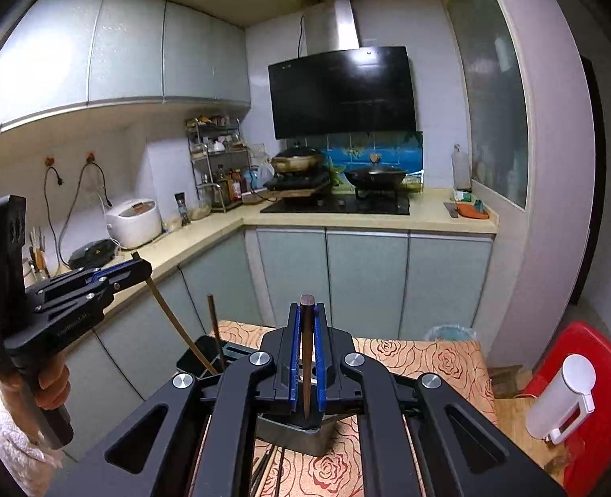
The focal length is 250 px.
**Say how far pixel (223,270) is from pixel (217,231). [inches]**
7.5 inches

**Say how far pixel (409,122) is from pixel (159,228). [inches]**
55.8 inches

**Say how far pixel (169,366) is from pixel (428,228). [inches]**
46.3 inches

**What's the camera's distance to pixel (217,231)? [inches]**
41.2 inches

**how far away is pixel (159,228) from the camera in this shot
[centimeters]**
107.2 centimeters

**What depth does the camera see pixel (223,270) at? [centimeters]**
111.6 centimeters

